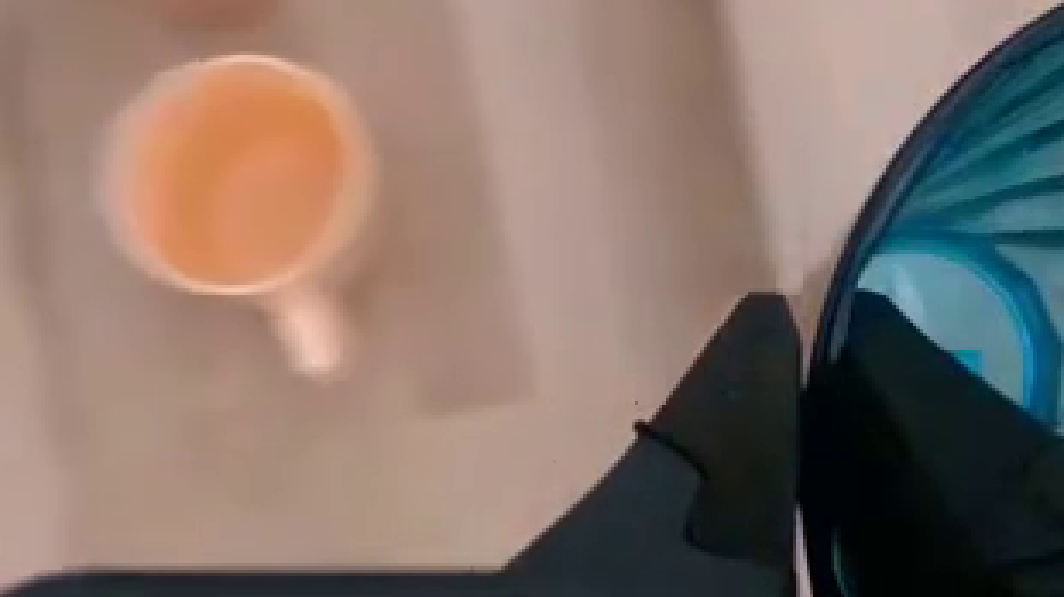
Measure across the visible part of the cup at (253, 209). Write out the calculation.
Physical span ≈ 8.9 cm
Opposite edges: (106, 180), (361, 231)
Span in pixels = √((361 − 106)² + (231 − 180)²) = 260 px
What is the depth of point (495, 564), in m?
0.45
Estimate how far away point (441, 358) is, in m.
0.46
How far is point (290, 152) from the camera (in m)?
0.46
